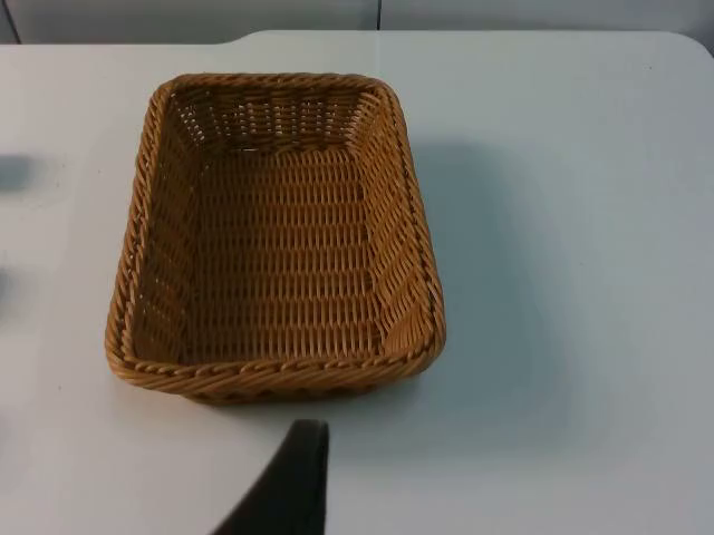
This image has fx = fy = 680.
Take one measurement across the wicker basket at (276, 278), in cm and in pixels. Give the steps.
Real size ≈ 19.3 cm
Edges: (125, 239), (428, 236)
Size in the image = √((428 − 125)² + (239 − 236)²) = 303 px
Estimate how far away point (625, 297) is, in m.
0.50
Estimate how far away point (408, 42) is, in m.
0.72
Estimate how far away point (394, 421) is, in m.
0.43
